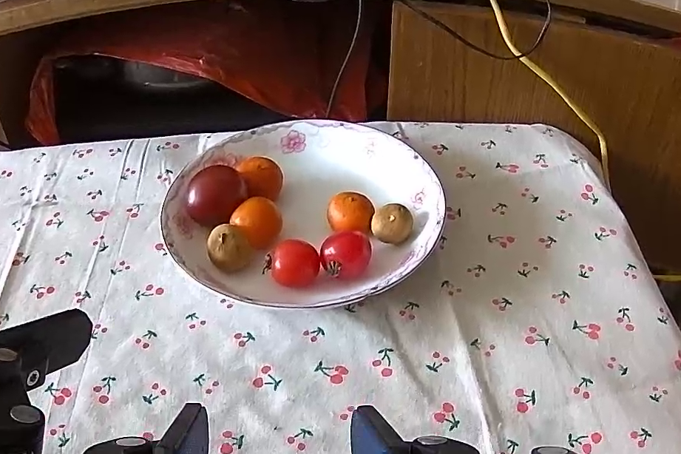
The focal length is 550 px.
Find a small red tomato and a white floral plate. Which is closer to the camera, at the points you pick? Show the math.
Small red tomato: pixel (347, 248), depth ≈ 31.7 cm
White floral plate: pixel (323, 158), depth ≈ 40.5 cm
Depths: 31.7 < 40.5
Closer to the camera: small red tomato
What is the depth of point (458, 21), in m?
0.38
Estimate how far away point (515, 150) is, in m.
0.40
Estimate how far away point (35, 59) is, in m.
0.53
